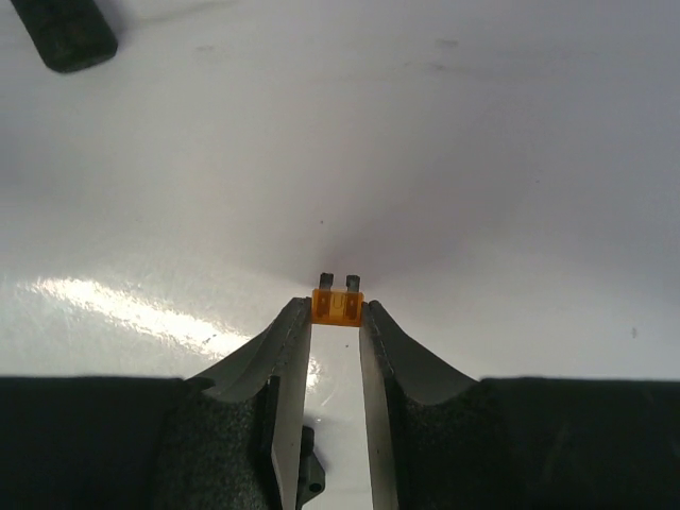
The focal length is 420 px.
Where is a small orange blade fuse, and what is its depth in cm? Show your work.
Pixel: (338, 306)
Edges: (312, 298), (363, 301)
Span in the image = sqrt((363 - 312)**2 + (301 - 298)**2) = 51 px
True span ~ 1.7 cm
Distance = focal length * true span / span in the image = 420 * 1.7 / 51 = 14.0 cm
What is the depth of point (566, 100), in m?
0.14
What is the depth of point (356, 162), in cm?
14.7
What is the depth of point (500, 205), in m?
0.16
